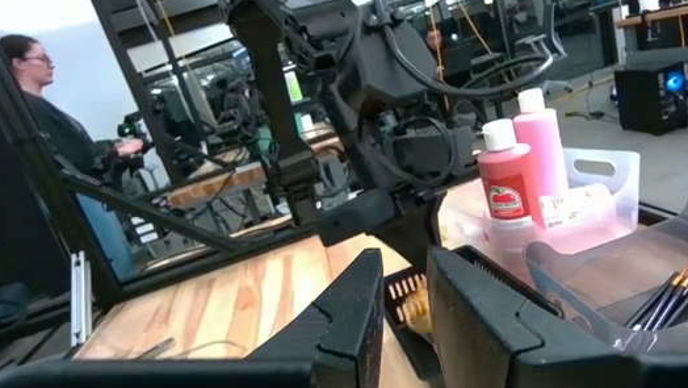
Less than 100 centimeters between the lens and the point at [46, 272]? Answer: no
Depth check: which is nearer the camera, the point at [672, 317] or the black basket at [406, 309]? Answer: The point at [672, 317] is nearer.
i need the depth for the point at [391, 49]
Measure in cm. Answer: 31.6 centimeters from the camera.
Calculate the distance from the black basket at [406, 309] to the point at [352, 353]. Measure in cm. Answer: About 36.2 centimeters.
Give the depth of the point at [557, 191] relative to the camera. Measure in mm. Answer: Approximately 497 millimeters.
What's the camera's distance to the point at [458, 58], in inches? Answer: Maybe 158.8 inches.
